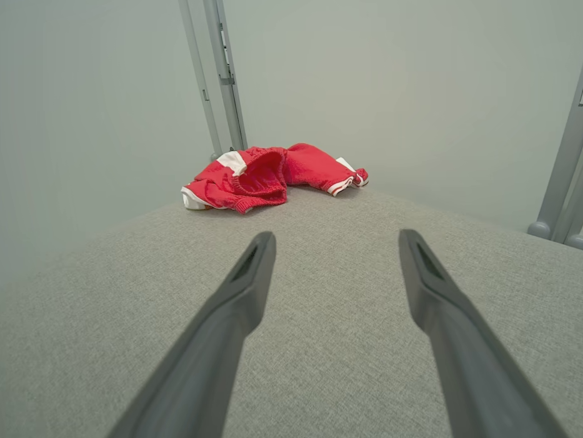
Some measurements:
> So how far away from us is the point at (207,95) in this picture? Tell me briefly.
Depth: 107.3cm.
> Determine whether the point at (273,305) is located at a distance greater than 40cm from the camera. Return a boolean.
false
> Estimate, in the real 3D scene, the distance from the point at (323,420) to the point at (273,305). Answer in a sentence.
The distance is about 10.8cm.
